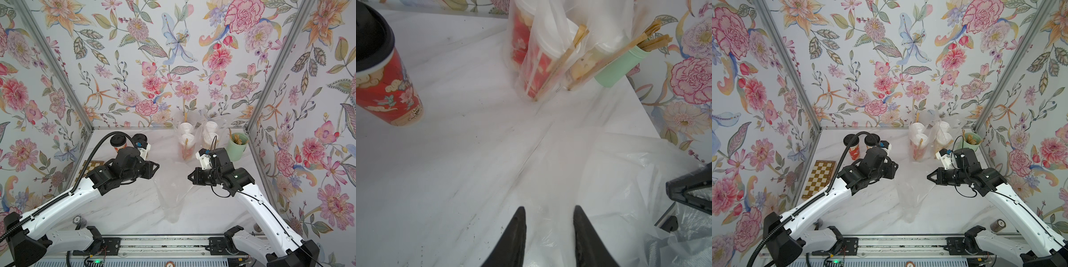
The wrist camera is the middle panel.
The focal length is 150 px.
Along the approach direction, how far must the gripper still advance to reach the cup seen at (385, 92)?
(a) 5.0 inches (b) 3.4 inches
a
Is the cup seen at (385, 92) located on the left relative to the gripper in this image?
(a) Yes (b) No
a
